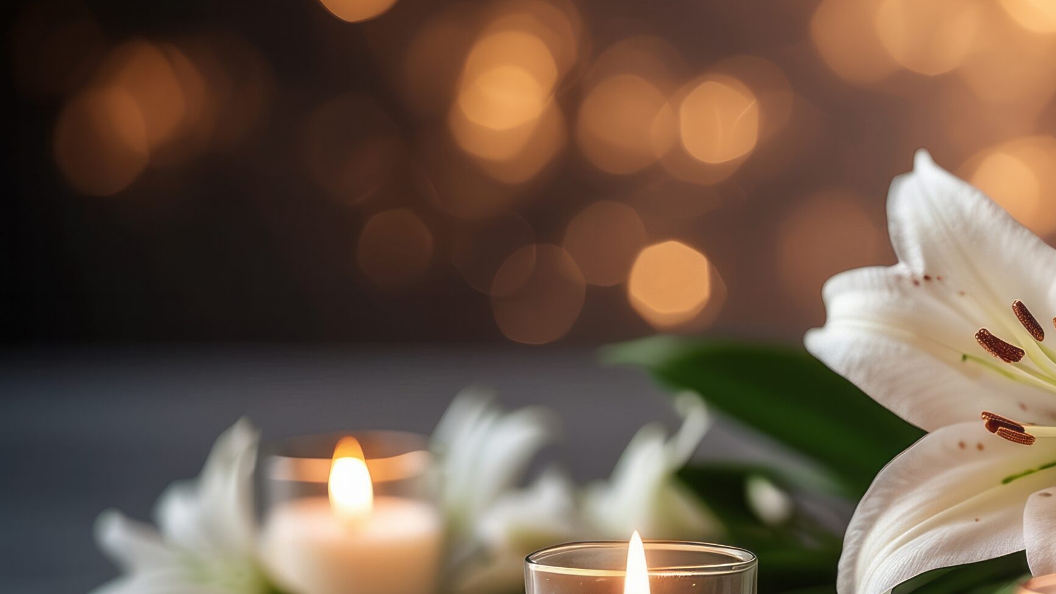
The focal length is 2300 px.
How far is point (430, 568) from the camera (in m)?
0.78
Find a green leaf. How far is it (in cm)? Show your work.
Pixel: (781, 400)
Edge pixels: (609, 347), (899, 450)
Size in pixels = √((899 - 609)² + (450 - 347)²) = 308 px
True size ≈ 9.3 cm
Distance from the camera = focal length · true size / size in pixels = 2300 · 9.3 / 308 = 69.4 cm
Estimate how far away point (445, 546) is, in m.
0.79
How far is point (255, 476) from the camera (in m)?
0.79
